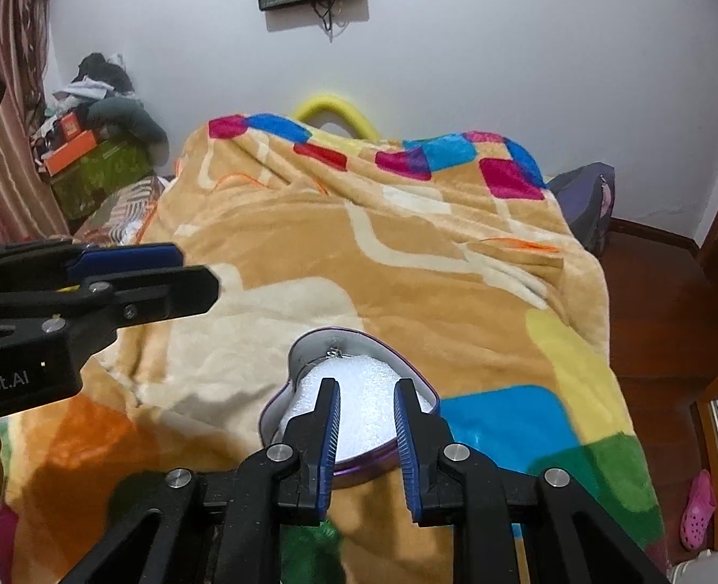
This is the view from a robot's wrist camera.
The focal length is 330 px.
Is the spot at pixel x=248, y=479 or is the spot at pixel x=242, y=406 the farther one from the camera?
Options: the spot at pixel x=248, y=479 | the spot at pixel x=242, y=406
the spot at pixel x=242, y=406

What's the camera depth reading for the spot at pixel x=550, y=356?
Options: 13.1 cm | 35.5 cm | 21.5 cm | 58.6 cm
21.5 cm

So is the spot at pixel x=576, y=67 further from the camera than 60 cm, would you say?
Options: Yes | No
Yes

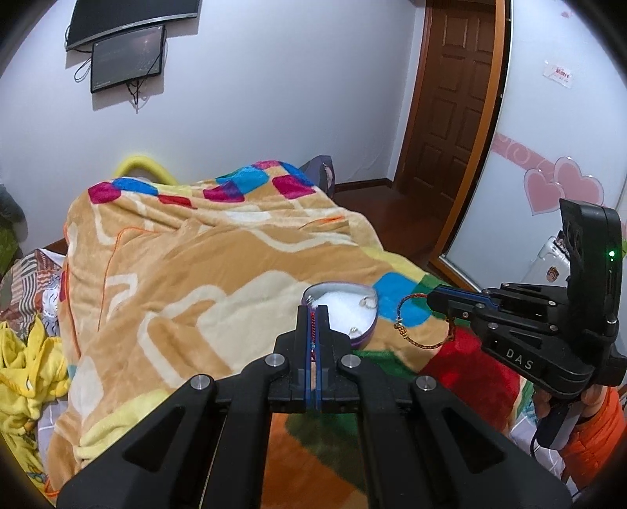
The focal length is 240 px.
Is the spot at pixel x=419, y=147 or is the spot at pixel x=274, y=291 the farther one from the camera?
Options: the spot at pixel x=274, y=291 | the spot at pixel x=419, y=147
the spot at pixel x=419, y=147

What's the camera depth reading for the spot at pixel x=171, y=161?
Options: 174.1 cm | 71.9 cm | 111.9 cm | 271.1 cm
111.9 cm

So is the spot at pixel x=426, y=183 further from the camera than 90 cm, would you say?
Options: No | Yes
Yes

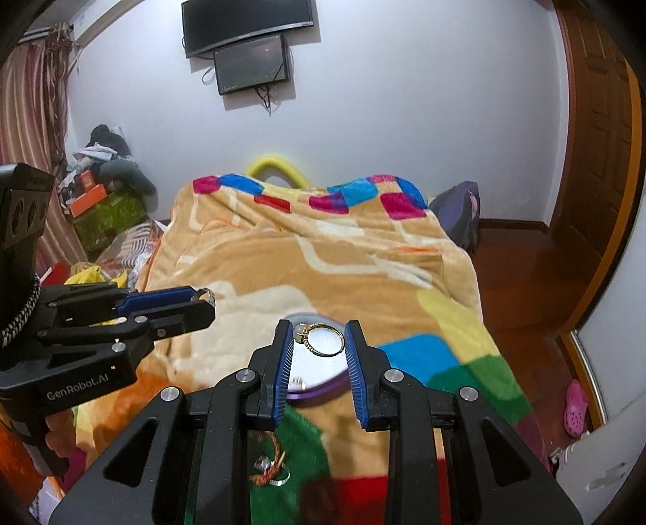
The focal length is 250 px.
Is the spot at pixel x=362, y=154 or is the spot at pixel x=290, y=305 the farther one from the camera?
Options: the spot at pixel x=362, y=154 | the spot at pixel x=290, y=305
the spot at pixel x=362, y=154

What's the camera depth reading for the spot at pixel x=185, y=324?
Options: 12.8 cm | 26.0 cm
12.8 cm

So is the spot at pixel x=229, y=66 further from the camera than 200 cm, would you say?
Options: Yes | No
No

